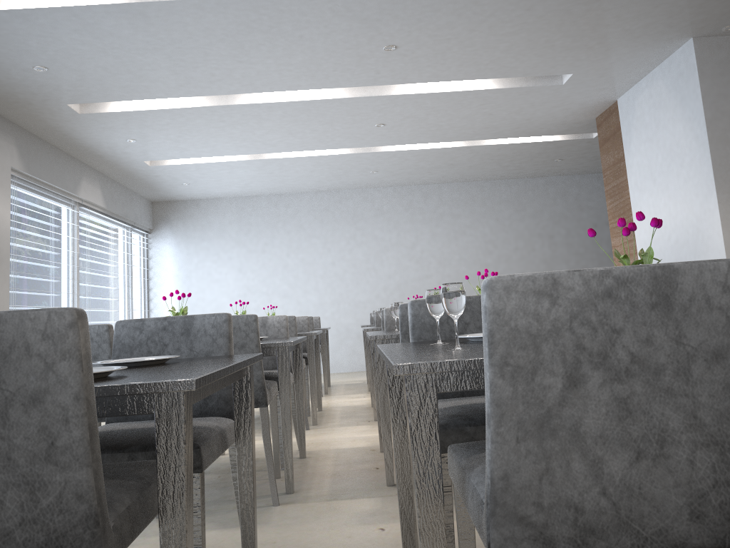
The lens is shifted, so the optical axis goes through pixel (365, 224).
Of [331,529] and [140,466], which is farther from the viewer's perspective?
[331,529]

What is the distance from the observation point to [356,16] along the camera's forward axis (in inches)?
149

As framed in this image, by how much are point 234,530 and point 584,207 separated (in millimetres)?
7649

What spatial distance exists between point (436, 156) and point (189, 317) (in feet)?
18.5

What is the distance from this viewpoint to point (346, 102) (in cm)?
528

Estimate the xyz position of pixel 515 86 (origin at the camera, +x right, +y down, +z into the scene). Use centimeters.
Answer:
(124, -114, 521)

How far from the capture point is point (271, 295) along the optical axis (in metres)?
8.63

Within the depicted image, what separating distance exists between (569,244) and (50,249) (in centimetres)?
649

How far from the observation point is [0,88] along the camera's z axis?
4494 millimetres

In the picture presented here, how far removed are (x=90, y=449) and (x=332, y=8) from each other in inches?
125

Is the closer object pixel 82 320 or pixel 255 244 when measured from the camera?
pixel 82 320

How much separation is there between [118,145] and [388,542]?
5.02m

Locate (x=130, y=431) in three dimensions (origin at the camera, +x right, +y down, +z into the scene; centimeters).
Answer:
(-61, 54, 165)

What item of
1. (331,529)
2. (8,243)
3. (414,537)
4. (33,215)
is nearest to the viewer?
(414,537)

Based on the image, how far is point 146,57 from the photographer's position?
4.15 m

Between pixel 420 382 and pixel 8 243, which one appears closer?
pixel 420 382

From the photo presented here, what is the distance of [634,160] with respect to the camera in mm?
5458

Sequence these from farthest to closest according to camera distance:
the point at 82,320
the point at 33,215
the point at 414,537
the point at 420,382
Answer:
the point at 33,215
the point at 414,537
the point at 420,382
the point at 82,320

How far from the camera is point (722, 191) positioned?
14.1 feet

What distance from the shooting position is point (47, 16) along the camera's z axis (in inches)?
139

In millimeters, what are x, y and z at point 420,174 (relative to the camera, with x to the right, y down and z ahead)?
(720, -650, 8216)

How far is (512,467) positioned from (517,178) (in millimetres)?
8353

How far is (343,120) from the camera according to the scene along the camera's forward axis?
18.9 feet
